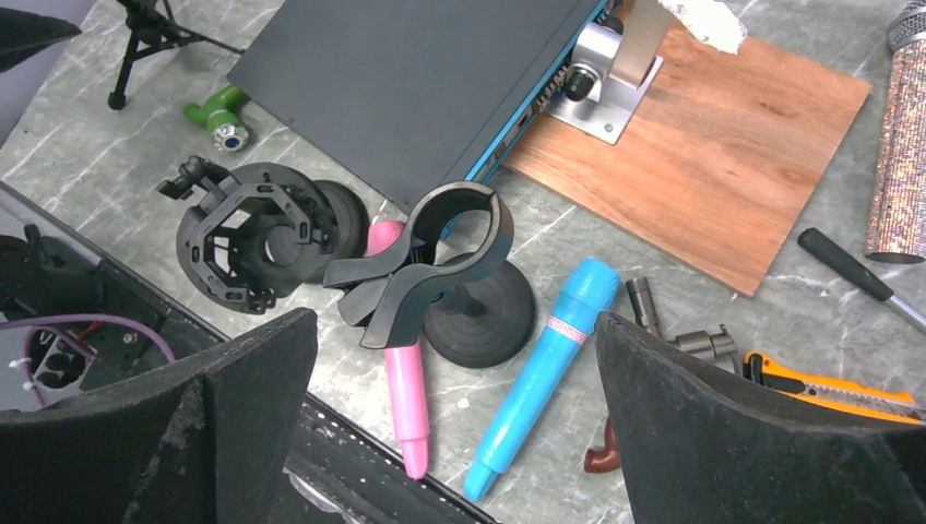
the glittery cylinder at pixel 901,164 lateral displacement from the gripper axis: right 14 inches
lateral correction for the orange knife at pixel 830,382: right 12 inches
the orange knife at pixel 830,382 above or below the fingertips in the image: below
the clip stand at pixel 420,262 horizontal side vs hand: left
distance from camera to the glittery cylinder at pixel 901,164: 15 inches
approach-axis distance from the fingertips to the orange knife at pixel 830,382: 4 inches
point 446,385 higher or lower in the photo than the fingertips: lower
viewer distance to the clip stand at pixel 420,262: 10 inches
